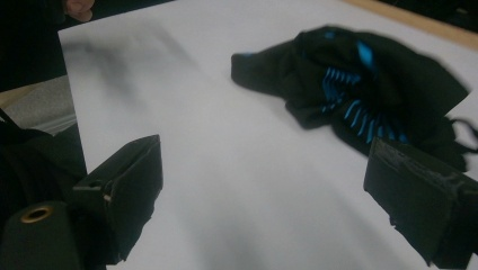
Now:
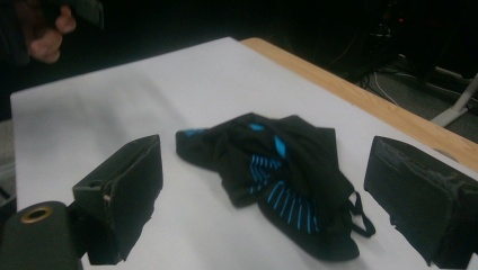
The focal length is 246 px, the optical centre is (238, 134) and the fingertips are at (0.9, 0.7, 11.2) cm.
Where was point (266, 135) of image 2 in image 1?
[346, 43]
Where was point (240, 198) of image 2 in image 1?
[310, 118]
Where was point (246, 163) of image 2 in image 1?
[318, 78]
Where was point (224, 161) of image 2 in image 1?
[292, 78]
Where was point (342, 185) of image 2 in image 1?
[452, 86]
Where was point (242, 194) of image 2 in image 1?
[313, 112]
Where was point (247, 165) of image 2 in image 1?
[319, 81]
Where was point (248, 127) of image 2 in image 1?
[322, 37]
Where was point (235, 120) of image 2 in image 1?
[305, 32]
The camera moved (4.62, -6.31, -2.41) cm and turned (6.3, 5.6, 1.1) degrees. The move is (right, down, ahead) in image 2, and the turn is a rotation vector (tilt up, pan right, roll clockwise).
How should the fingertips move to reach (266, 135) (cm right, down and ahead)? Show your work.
Match in image 1: (346, 43)
Lens distortion: small
Without the rotation = (346, 43) rotated by (-6.3, -5.6, -1.1) degrees = (314, 74)
Shift in y = 74 − 135 = -61 px
Pixels from centre = 74 − 134 = -60 px
Depth = (focal length × move down − pixels from centre × move ahead) / shift = (246 × (-6.31) − (-60) × (-2.41)) / (-61) = (-1552.26 − 144.6) / (-61) = -1696.86 / (-61) = 27.8 cm
Right of the camera = (x − centre x) × depth / focal length = (266 − 238) × 27.8 / 246 = 3.2 cm
Down from the camera = (y − centre y) × depth / focal length = (135 − 134) × 27.8 / 246 = 0.1 cm
From the fingertips = (right, down, depth) − fingertips = (3.2, 0.1, 27.8) − (0.9, 0.7, 11.2) = (2.3, -0.6, 16.6) cm
Between the fingers? no
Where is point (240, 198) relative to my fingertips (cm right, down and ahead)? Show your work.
Match in image 1: (310, 118)
Lens distortion: small
Without the rotation = (310, 118) rotated by (-6.3, -5.6, -1.1) degrees = (284, 144)
Shift in y = 144 − 198 = -54 px
Pixels from centre = 144 − 134 = 10 px
Depth = (focal length × move down − pixels from centre × move ahead) / shift = (246 × (-6.31) − 10 × (-2.41)) / (-54) = (-1552.26 − (-24.1)) / (-54) = -1528.16 / (-54) = 28.3 cm
Right of the camera = (x − centre x) × depth / focal length = (240 − 238) × 28.3 / 246 = 0.2 cm
Down from the camera = (y − centre y) × depth / focal length = (198 − 134) × 28.3 / 246 = 7.4 cm
From the fingertips = (right, down, depth) − fingertips = (0.2, 7.4, 28.3) − (0.9, 0.7, 11.2) = (-0.7, 6.7, 17.1) cm
Between the fingers? no
